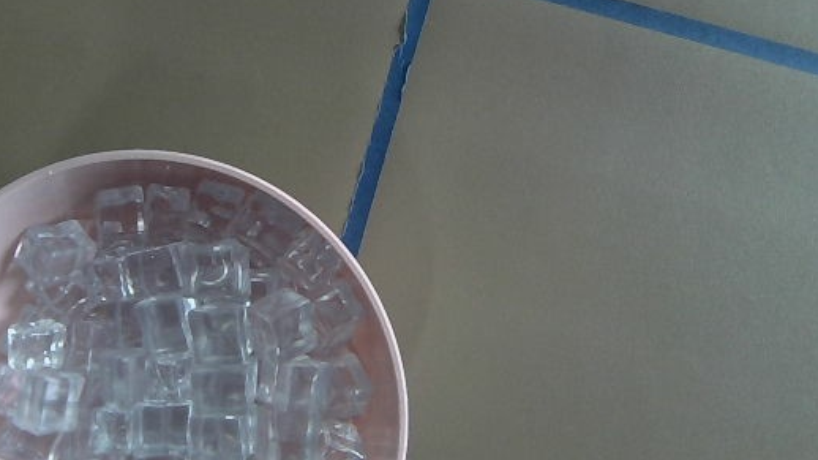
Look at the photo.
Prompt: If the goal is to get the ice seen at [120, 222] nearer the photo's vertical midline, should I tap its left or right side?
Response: left

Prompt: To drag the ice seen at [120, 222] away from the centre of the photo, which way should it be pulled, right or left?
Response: left

